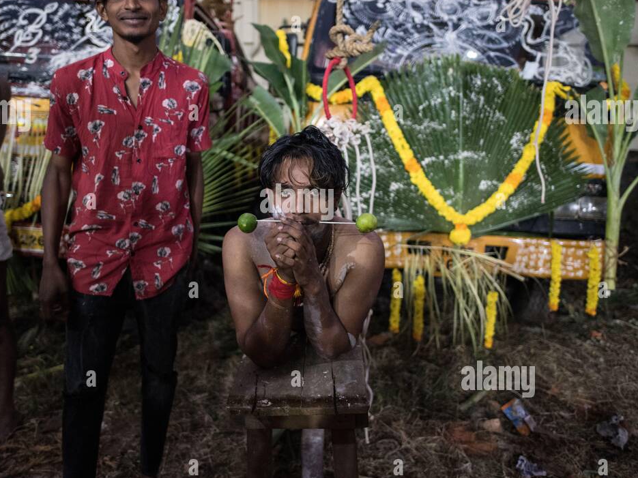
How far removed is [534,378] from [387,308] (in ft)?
3.94

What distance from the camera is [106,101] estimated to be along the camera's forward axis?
5.47 ft

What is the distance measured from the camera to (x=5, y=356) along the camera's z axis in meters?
2.34

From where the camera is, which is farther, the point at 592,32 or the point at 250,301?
the point at 592,32

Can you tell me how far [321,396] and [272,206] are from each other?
54cm

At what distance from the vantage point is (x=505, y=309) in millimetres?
3320

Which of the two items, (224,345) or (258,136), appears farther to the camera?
(258,136)

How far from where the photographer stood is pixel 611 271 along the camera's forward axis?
3.36 m

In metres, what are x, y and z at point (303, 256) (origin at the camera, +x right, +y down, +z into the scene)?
(-0.04, 0.04, 1.23)

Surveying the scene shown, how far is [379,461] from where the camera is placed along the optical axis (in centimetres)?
232

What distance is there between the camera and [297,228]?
1.22 meters

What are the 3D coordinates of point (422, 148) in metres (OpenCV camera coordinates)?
(0.57, -0.50, 2.85)

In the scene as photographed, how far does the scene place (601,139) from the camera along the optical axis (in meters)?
3.33

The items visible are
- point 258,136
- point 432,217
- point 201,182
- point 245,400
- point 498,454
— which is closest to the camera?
point 245,400

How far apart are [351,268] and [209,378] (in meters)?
1.76

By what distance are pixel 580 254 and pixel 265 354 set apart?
7.62 feet

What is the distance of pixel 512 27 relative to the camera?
3470mm

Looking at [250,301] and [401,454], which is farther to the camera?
[401,454]

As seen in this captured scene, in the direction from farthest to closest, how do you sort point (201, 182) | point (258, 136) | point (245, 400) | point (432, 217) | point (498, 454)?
1. point (258, 136)
2. point (432, 217)
3. point (498, 454)
4. point (201, 182)
5. point (245, 400)

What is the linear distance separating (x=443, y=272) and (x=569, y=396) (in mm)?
885

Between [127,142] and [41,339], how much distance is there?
7.00ft

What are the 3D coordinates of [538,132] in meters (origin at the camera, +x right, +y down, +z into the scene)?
(0.98, -0.47, 2.33)

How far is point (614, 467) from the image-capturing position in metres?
2.27
